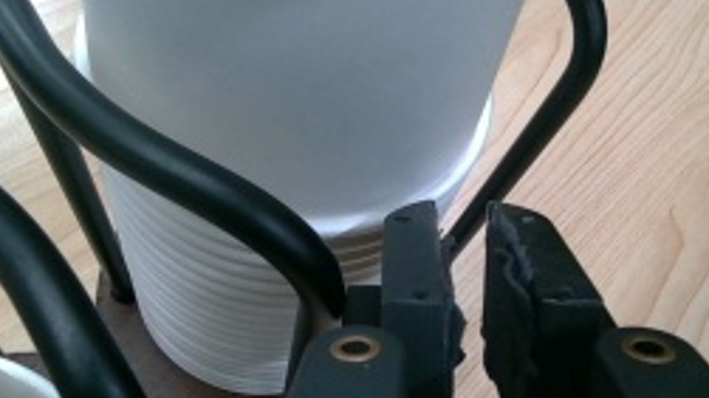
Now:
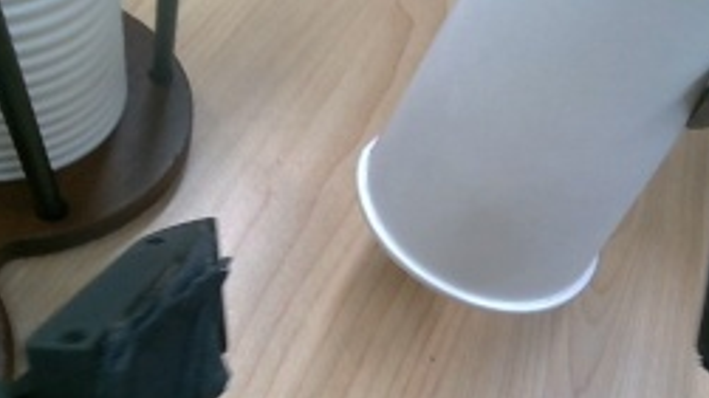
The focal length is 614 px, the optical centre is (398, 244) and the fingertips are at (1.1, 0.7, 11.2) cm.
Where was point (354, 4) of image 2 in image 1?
[624, 209]
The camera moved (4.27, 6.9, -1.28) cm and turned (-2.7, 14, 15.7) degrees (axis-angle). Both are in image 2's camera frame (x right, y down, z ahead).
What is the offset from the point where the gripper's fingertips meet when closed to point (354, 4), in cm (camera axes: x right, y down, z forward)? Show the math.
Match in image 1: (624, 209)
Lens distortion: small
With the camera's turn undone = (624, 209) rotated by (2.7, -14, -15.7) degrees = (447, 146)
Parallax in y = 146 - 4 = 142 px
Pixels from centre = 146 - 244 = -98 px
Depth = (focal length * move down - pixels from centre * move ahead) / parallax = (614 * 6.9 - (-98) * (-1.28)) / 142 = (4236.6 - 125.44) / 142 = 4111.16 / 142 = 29.0 cm
Right of the camera = (x - centre x) * depth / focal length = (354 - 398) * 29.0 / 614 = -2.1 cm
Down from the camera = (y - centre y) * depth / focal length = (4 - 244) * 29.0 / 614 = -11.3 cm
From the fingertips = (right, down, depth) - fingertips = (-2.1, -11.3, 29.0) - (1.1, 0.7, 11.2) = (-3.2, -12.0, 17.8) cm
Would closing now pinch that exact spot? no
